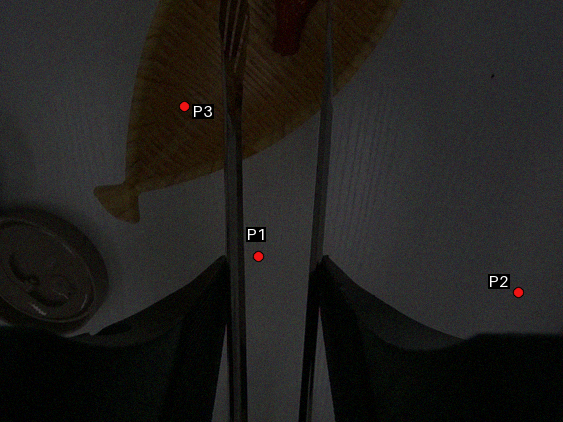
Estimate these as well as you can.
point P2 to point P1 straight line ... 20.8 cm
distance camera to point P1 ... 27.6 cm
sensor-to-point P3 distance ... 22.0 cm
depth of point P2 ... 27.1 cm
